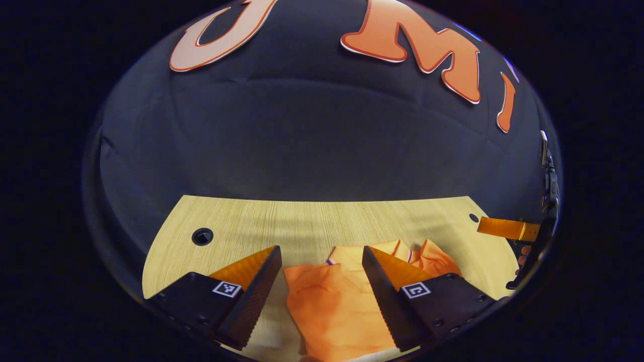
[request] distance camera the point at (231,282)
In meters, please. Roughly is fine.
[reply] Approximately 0.07 m.
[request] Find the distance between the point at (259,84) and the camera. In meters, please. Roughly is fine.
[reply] Approximately 0.21 m.
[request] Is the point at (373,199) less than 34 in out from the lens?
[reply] Yes
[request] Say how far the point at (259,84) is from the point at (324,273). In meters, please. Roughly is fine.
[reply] Close to 0.37 m.
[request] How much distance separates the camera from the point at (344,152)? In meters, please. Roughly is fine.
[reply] Roughly 0.30 m.
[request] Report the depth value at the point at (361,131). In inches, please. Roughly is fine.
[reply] Roughly 11 in from the viewpoint.
